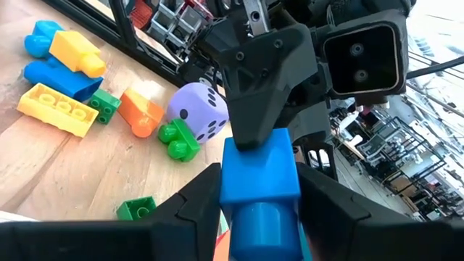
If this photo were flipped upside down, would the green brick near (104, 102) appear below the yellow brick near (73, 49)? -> no
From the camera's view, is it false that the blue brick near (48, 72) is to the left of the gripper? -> no
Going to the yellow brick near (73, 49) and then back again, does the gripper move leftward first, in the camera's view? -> yes
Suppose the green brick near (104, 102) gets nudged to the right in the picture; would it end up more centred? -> yes
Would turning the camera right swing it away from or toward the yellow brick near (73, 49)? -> away from
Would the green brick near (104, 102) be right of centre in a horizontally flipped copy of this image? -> yes
